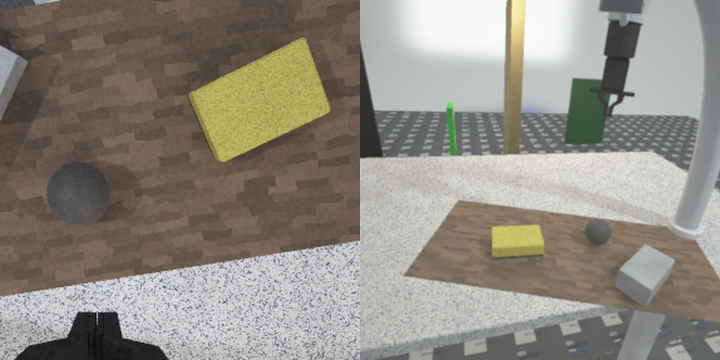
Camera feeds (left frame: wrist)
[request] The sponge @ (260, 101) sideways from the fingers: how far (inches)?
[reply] I'd say 5.6in right.
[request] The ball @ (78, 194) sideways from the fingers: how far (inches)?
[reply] I'd say 1.1in left.
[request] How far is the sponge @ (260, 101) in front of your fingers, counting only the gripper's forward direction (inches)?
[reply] 10.7in forward.
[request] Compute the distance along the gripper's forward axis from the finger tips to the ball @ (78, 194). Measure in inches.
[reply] Approx. 9.6in.
